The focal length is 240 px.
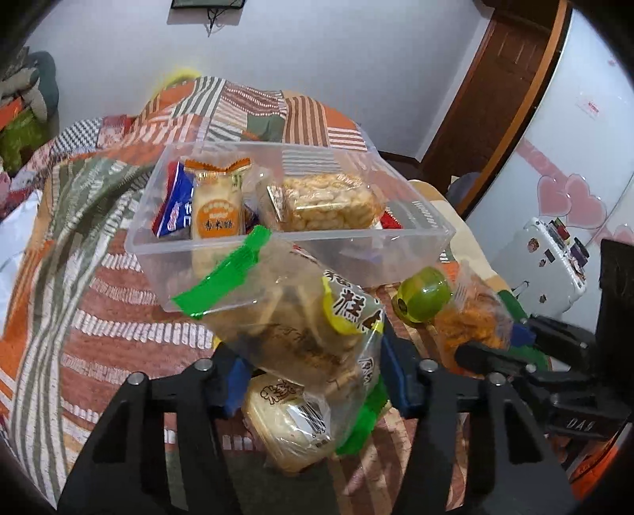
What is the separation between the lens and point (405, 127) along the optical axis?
5.972ft

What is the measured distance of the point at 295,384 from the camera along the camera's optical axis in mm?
94

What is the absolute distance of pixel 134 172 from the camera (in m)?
0.208

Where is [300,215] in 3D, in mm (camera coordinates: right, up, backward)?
(-12, 28, -170)

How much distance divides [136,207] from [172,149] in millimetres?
74

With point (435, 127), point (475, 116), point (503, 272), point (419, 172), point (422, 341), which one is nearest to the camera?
point (422, 341)

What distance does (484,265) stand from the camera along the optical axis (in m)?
0.324

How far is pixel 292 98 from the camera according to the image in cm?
64.8

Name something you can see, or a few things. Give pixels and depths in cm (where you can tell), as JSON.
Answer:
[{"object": "peanut brittle block", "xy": [331, 204], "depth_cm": 17.8}, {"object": "orange rice-cracker pack", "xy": [217, 206], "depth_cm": 15.4}, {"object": "clear plastic bin", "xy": [416, 234]}, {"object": "patchwork quilt", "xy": [99, 337]}, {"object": "green round snack", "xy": [422, 297], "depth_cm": 18.6}, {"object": "orange packet", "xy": [474, 317], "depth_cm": 11.2}]

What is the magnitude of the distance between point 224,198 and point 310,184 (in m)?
0.069

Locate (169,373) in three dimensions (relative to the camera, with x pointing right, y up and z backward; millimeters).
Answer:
(-94, -75, -121)

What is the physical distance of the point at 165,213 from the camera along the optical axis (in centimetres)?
15.9

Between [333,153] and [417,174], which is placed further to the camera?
[417,174]

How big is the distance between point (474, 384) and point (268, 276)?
0.083 metres

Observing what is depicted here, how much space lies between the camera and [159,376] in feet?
0.384

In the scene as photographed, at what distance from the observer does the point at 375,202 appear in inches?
7.50

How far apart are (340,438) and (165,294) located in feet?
0.448

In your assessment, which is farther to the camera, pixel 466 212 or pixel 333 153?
pixel 466 212
